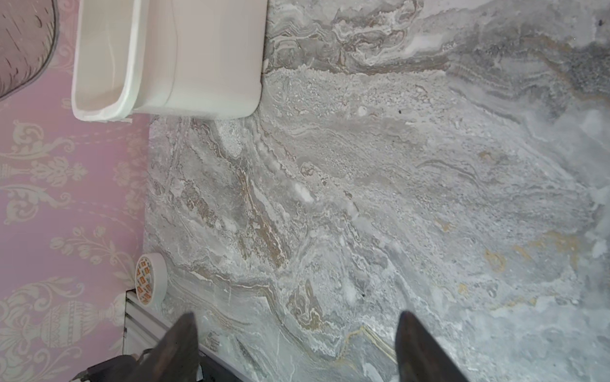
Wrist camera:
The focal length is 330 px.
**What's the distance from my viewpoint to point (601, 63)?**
Around 21.4 centimetres

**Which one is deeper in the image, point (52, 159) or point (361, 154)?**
Point (52, 159)

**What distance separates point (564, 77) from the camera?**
Around 22.7 centimetres

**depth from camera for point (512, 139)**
Around 24.9 centimetres

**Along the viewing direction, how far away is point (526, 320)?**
Around 25.2 centimetres

